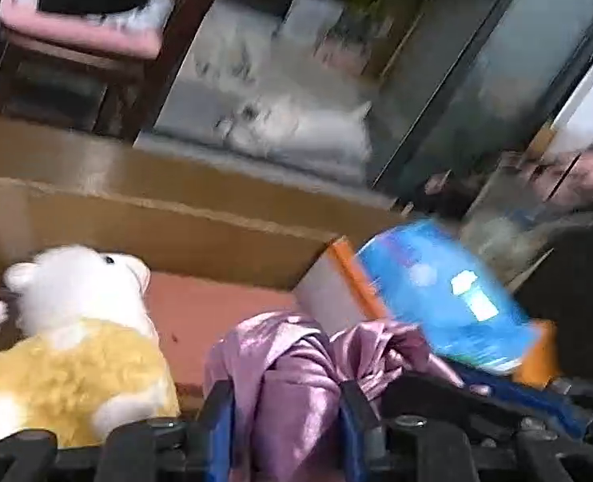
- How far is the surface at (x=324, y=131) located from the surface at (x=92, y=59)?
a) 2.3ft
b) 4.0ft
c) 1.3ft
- b
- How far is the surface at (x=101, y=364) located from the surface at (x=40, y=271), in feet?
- 0.2ft
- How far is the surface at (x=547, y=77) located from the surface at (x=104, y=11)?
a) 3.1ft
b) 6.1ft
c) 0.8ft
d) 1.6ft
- b
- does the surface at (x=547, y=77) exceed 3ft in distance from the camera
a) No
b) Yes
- b
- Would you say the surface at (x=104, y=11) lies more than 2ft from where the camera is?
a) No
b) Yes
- b
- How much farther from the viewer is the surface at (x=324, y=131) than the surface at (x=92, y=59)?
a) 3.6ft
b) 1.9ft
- a
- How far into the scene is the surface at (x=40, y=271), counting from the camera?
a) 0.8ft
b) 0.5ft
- a
